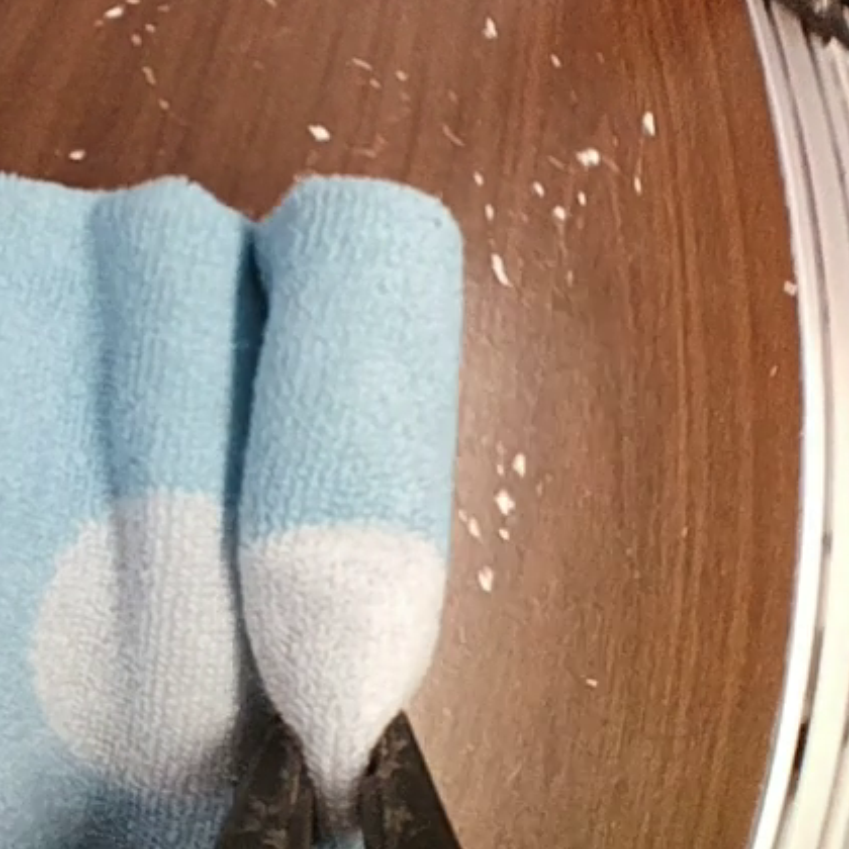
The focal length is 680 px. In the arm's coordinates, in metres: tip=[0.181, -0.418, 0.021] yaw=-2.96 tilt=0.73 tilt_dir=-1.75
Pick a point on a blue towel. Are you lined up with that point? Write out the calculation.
Blue towel: at (59, 480)
Going straight down, the gripper lands at: (337, 741)
Offset right in the picture: about -0.041 m
Offset up in the picture: about 0.038 m
Picture right, in the arm's axes = (cos(yaw), sin(yaw)) = (cos(-2.96), sin(-2.96)) = (-0.984, -0.181)
Picture up, in the arm's axes = (-sin(yaw), cos(yaw)) = (0.181, -0.984)
Move = offset right * picture right + offset up * picture up = -0.041 * (-0.984, -0.181) + 0.038 * (0.181, -0.984) = (0.047, -0.030) m
Target = tip + move = (0.181, -0.418) + (0.047, -0.030) = (0.228, -0.448) m
Distance to move = sqrt(0.047^2 + (-0.030)^2) = 0.056 m
Lined up (within 0.02 m)? 0.056 >= 0.02, so no
